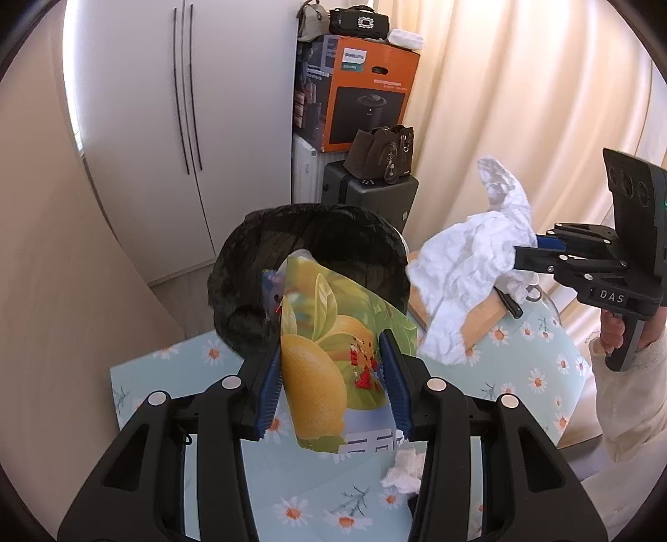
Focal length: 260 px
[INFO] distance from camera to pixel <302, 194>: 134.8 centimetres.
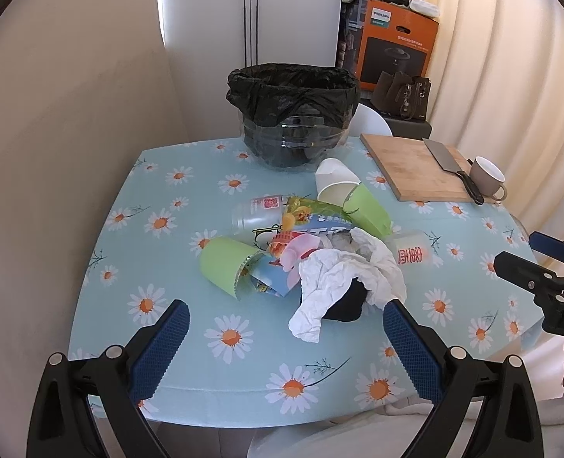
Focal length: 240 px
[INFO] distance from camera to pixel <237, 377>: 23.7 centimetres.
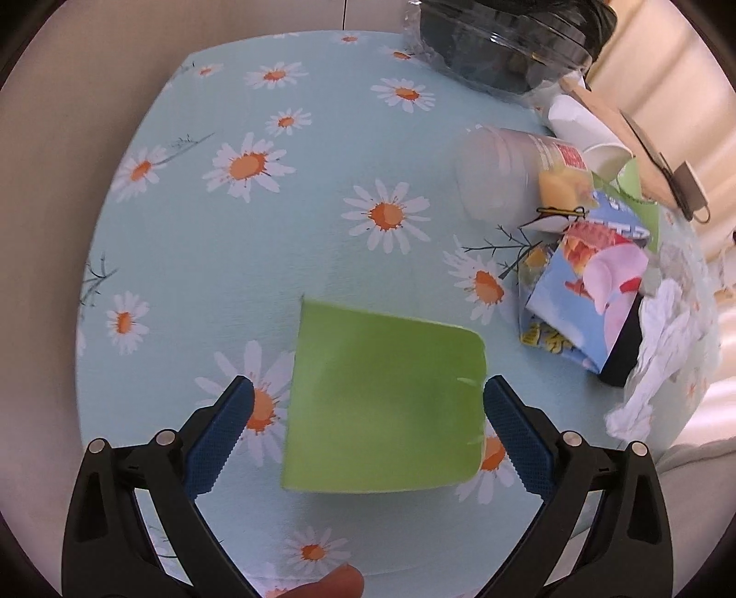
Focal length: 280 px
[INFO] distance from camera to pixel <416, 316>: 15.1 centimetres.
